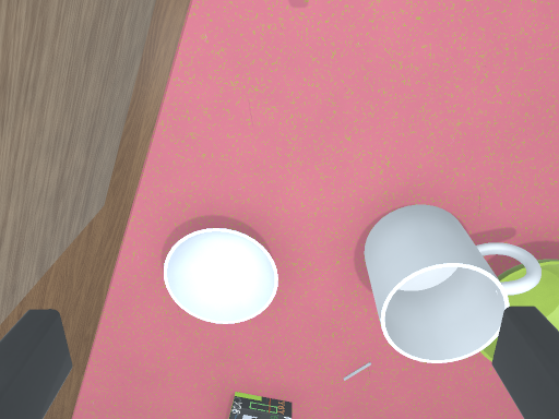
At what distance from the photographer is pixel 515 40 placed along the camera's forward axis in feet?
1.09

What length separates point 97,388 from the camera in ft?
1.65

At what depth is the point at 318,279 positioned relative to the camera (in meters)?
0.43

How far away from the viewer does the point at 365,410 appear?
0.50 m

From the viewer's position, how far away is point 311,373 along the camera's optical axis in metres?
0.48

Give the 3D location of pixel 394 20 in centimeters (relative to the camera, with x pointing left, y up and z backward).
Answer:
(-8.2, 13.5, -32.9)

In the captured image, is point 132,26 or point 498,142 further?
point 132,26

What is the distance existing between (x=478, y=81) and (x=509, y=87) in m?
0.02

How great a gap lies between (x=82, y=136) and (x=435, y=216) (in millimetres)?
712

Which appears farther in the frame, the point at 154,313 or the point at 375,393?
the point at 375,393

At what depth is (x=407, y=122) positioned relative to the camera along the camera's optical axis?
0.36 meters

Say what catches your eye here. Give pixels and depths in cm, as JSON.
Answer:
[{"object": "bowl", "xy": [221, 275], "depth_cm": 42.6}, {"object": "mug", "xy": [442, 296], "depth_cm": 40.7}]

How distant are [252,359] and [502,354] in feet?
1.31

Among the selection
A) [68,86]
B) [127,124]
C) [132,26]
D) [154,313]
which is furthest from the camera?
[127,124]

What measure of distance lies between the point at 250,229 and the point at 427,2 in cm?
22.5

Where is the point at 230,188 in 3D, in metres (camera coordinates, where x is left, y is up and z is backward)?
(0.041, 0.018, -0.391)

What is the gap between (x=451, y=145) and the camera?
368mm

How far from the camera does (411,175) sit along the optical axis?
380 millimetres
